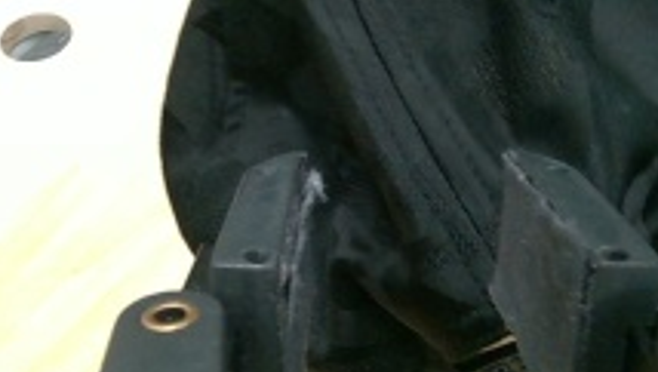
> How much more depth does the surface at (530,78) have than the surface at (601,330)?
0.061 metres
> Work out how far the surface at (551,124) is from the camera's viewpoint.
0.136 metres
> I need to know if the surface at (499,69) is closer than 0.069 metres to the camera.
no
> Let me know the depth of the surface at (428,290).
0.129 metres
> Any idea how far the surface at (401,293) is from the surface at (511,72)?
0.051 metres
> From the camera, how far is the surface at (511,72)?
0.138 metres
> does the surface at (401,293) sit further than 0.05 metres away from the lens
yes
